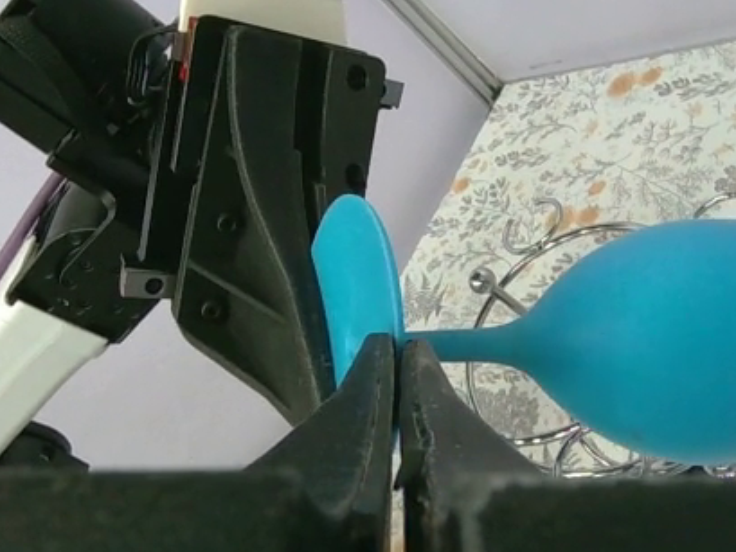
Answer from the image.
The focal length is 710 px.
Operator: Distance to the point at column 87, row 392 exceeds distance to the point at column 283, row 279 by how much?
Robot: 65.9 cm
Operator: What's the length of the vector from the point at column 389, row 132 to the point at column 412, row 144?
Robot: 4.5 cm
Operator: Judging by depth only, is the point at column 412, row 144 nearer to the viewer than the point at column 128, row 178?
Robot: No
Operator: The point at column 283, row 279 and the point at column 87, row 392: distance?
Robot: 74.2 cm
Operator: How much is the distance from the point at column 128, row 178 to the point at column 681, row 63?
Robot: 71.0 cm
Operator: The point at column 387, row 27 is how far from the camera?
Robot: 102.6 cm
